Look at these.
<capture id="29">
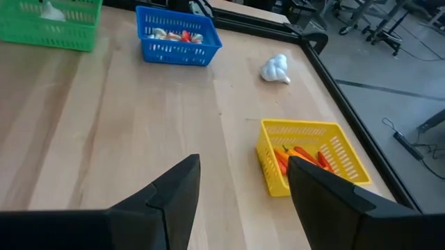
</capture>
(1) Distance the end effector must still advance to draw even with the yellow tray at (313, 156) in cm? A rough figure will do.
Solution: 26 centimetres
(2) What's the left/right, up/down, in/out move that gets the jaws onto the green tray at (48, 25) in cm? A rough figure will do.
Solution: Left by 28 centimetres; up by 8 centimetres; forward by 28 centimetres
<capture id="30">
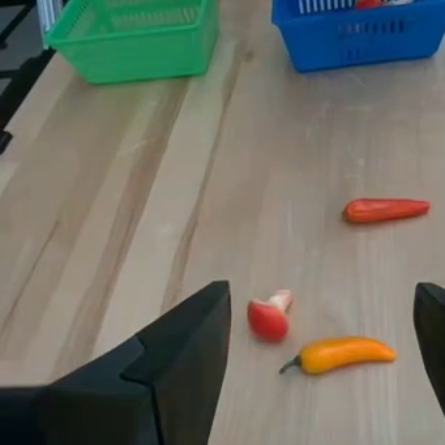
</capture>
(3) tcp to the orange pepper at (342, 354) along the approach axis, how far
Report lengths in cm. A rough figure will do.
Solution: 10 centimetres
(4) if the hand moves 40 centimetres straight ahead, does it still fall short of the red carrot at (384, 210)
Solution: Nope
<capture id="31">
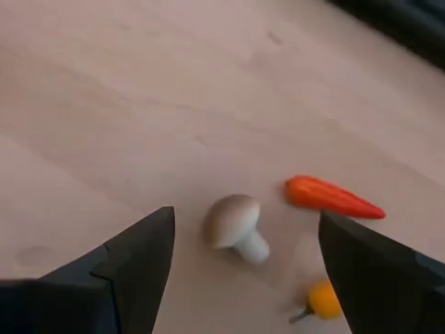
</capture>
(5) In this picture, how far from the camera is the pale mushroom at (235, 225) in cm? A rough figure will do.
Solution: 14 centimetres
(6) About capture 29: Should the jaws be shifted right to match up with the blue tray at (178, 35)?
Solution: Nope
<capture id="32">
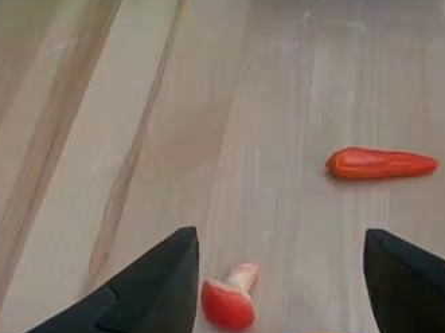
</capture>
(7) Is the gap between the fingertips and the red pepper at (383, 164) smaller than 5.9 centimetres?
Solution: Nope
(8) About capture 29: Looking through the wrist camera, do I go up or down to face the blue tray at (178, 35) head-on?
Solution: Up
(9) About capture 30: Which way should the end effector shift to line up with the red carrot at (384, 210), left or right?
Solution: Right
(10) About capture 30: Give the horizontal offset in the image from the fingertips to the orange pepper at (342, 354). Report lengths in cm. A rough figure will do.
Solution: Right by 2 centimetres
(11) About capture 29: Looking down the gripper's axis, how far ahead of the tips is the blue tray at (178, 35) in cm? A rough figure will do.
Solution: 42 centimetres
